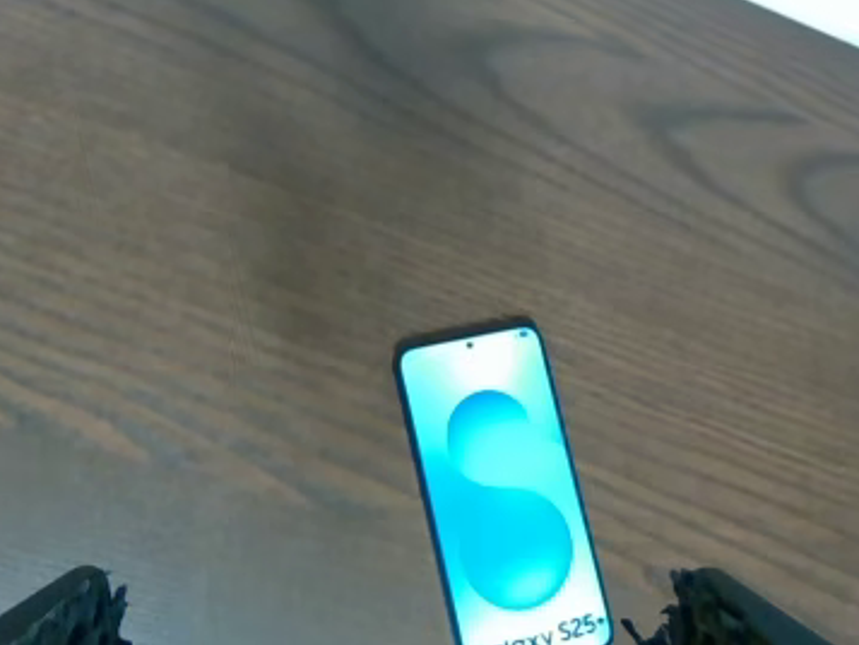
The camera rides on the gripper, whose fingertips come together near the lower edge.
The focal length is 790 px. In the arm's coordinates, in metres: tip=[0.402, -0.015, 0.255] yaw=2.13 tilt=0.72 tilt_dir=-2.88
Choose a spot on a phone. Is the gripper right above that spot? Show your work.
Phone: at (523, 590)
Where the gripper would land: (237, 544)
Gap right in the picture ≈ 0.129 m
Gap up in the picture ≈ -0.020 m
Picture right, in the arm's axes = (cos(yaw), sin(yaw)) = (cos(2.13), sin(2.13)) = (-0.531, 0.848)
Picture up, in the arm's axes = (-sin(yaw), cos(yaw)) = (-0.848, -0.531)
Move = gap right * picture right + gap up * picture up = 0.129 * (-0.531, 0.848) + (-0.020) * (-0.848, -0.531) = (-0.052, 0.120) m
Goal = tip + move = (0.402, -0.015) + (-0.052, 0.120) = (0.350, 0.105) m
Distance to move = sqrt((-0.052)^2 + 0.120^2) = 0.131 m
Lined up (within 0.02 m)? 0.131 >= 0.02, so no
